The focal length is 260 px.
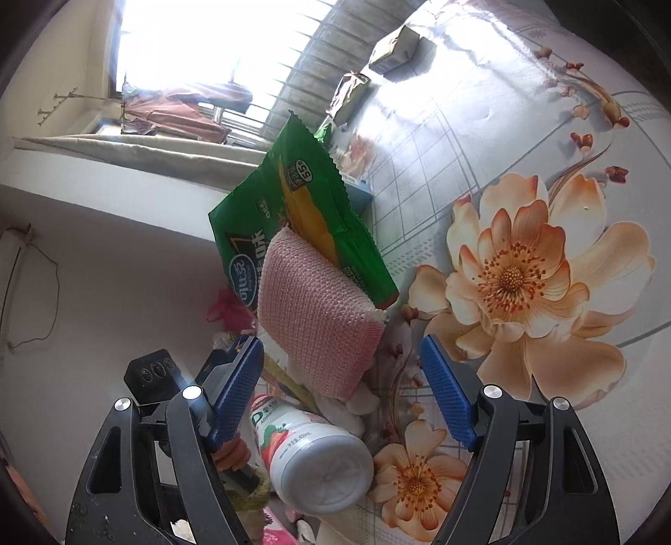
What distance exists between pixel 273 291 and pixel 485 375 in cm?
14.0

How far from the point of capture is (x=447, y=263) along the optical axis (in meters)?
0.14

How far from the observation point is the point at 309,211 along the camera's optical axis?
0.15 meters

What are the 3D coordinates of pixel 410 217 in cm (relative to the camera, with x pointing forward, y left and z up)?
(17.6, -4.8, 4.1)

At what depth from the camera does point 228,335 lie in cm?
116.2

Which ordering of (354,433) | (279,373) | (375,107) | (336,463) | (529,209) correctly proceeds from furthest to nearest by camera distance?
(375,107) → (279,373) → (354,433) → (336,463) → (529,209)

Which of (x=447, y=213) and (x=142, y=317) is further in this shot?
(x=142, y=317)

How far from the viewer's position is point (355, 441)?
133mm

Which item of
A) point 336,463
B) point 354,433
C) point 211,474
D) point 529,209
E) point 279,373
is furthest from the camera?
point 279,373

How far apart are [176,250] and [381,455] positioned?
124.9cm

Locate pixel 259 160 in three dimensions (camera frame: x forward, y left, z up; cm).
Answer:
(132.4, 47.8, 65.9)

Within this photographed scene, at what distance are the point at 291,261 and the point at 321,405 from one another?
0.12 m

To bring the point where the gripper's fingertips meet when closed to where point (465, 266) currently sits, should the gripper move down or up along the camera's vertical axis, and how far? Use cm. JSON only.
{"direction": "up", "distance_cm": 4.2}

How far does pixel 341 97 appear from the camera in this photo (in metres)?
0.34

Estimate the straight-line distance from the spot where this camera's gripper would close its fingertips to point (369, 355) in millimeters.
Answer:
22

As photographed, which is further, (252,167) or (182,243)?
(252,167)

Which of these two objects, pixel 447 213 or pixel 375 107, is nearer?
pixel 447 213

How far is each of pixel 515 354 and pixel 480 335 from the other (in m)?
0.02

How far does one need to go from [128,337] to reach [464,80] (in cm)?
163.6

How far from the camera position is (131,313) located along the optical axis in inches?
42.37

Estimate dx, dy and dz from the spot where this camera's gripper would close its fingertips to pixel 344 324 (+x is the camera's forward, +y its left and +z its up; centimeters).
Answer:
(0.4, 0.0, 1.1)

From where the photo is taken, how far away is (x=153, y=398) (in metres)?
0.20

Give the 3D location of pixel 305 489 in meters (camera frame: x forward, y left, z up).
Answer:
(0.111, 0.022, -0.125)

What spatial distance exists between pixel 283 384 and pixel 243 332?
1.08 metres

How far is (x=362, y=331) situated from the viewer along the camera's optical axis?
0.436 feet

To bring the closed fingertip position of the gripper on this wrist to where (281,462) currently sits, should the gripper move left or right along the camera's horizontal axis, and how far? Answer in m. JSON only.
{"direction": "left", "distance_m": 0.035}

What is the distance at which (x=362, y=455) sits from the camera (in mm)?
131
